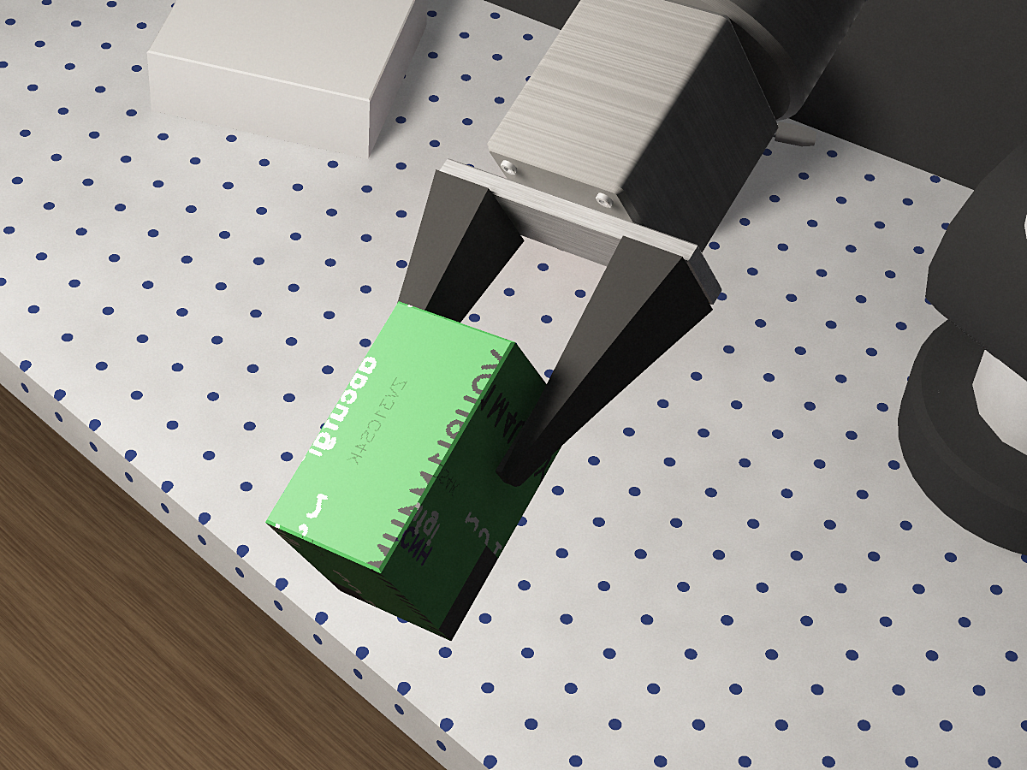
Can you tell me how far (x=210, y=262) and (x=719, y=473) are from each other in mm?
262

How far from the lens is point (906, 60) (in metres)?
1.034

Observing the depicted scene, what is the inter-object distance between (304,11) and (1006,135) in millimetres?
355

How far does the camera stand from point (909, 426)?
93.5 cm

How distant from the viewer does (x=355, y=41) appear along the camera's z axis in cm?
104.9

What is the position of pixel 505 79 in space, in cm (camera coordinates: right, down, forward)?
(-0.4, -15.9, 109.9)

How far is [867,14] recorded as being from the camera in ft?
3.369

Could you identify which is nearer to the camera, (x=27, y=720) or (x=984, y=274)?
(x=984, y=274)

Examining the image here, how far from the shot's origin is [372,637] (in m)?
0.867

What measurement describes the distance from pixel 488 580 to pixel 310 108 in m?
0.277

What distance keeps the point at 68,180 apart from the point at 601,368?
0.521 m

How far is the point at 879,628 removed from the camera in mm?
888

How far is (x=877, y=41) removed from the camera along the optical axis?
3.395ft

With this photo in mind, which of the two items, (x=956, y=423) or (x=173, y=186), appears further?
(x=173, y=186)

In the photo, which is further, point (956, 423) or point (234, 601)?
point (234, 601)

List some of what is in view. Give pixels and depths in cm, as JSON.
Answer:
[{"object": "box", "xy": [416, 470], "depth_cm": 55.8}]

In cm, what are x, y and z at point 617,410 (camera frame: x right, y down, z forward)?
(4.7, 1.1, 95.6)

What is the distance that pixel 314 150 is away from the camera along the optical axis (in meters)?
1.054
